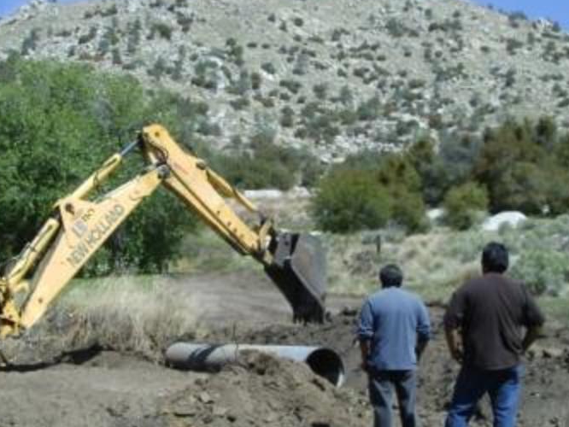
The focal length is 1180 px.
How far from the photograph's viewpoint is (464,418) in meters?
9.95

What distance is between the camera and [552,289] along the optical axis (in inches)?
1141

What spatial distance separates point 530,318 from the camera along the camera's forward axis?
1000 cm

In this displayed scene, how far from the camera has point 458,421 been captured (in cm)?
996

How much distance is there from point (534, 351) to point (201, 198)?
5.83 metres

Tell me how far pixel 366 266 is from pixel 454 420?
86.5 ft

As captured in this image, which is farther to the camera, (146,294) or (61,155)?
(61,155)

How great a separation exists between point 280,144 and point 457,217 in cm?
2578

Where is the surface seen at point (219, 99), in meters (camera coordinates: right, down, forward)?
(-4.17, -7.35, 76.18)

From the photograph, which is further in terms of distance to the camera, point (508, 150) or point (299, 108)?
point (299, 108)

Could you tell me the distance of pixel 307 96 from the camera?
80.3 metres

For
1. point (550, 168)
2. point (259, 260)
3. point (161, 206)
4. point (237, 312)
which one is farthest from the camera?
point (550, 168)

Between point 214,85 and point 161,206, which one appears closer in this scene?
point 161,206

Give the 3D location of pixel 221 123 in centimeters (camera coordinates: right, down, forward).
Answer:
(-387, -554, 7263)

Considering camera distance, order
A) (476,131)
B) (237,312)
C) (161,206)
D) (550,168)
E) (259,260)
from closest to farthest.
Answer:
(259,260), (237,312), (161,206), (550,168), (476,131)

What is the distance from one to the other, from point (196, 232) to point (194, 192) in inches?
958

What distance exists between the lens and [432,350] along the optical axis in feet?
52.4

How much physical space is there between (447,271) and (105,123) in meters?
10.8

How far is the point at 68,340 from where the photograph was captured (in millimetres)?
15857

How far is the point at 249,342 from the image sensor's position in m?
17.0

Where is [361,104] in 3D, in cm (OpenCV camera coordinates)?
(514, -726, 7940)

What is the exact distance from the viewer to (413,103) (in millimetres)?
79534

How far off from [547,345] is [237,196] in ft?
21.9
